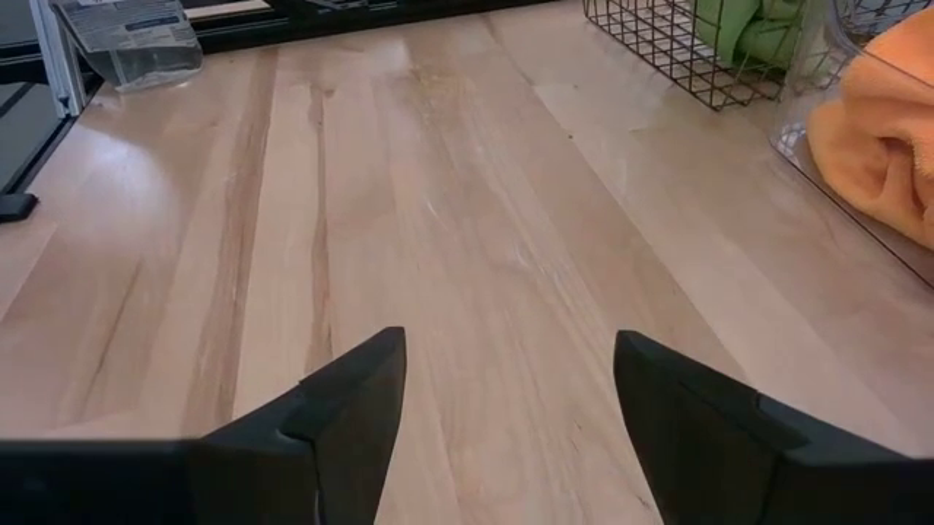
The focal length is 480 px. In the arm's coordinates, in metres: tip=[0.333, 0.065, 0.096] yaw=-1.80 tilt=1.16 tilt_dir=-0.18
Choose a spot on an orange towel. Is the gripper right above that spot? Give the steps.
Orange towel: at (870, 129)
Where the gripper would land: (532, 508)
Gap right in the picture ≈ 0.214 m
Gap up in the picture ≈ 0.184 m
Picture right, in the arm's axes = (cos(yaw), sin(yaw)) = (cos(-1.80), sin(-1.80)) = (-0.227, -0.974)
Picture up, in the arm's axes = (-sin(yaw), cos(yaw)) = (0.974, -0.227)
Move = gap right × picture right + gap up × picture up = 0.214 × (-0.227, -0.974) + 0.184 × (0.974, -0.227) = (0.131, -0.250) m
Target = tip + move = (0.333, 0.065) + (0.131, -0.250) = (0.464, -0.185) m
Distance to move = √(0.131² + (-0.250)²) = 0.282 m
Lined up (within 0.02 m)? 0.282 ≥ 0.02, so no
